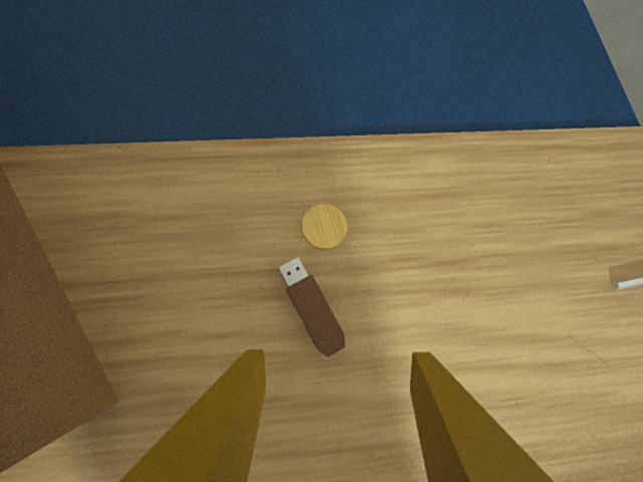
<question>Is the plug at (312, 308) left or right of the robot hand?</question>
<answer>left</answer>
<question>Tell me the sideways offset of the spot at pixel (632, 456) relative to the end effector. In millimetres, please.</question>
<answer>right 167 millimetres</answer>
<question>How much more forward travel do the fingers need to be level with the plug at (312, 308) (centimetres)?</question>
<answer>8.3 centimetres</answer>
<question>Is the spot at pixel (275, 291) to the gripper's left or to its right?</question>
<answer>left</answer>
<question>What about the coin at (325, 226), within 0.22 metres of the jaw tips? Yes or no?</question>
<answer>yes</answer>
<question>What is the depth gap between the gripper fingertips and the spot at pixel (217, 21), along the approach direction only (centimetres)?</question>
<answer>16.7 centimetres</answer>
